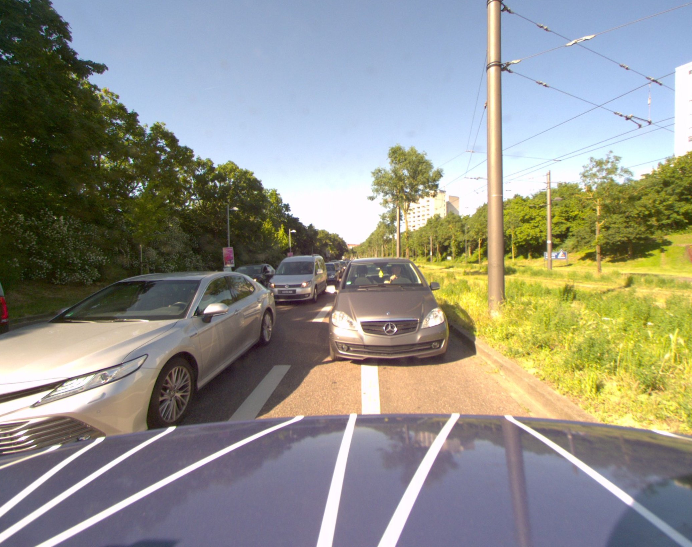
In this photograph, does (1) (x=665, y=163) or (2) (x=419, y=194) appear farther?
(1) (x=665, y=163)

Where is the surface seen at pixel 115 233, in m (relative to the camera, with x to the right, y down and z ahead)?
(-13.45, -2.36, 18.00)

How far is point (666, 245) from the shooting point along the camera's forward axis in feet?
111

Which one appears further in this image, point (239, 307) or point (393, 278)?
point (393, 278)

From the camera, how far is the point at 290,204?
192 ft

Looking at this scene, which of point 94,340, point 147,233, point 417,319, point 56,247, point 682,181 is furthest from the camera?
point 682,181

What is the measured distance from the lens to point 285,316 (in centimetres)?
941

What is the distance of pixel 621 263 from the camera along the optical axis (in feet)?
110

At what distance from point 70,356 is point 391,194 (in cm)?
1968

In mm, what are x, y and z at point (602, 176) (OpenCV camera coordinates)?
(16430, -6206, 18686)

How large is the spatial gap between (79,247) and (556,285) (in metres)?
24.4

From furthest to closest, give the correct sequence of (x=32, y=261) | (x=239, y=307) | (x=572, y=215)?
(x=572, y=215) → (x=32, y=261) → (x=239, y=307)

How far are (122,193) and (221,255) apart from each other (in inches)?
385

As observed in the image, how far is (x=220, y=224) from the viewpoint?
31.2 metres

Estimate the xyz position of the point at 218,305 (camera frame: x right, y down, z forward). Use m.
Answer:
(-1.83, 0.46, 4.44)

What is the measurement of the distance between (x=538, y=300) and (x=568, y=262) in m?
39.0

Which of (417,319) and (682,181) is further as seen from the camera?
(682,181)

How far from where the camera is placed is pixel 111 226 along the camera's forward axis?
786 inches

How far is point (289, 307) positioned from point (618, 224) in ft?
122

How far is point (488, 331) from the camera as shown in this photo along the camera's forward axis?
5.78 meters

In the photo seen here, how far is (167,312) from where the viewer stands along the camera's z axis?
15.2ft

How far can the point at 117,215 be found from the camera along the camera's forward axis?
71.1 feet

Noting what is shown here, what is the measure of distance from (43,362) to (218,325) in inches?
57.5
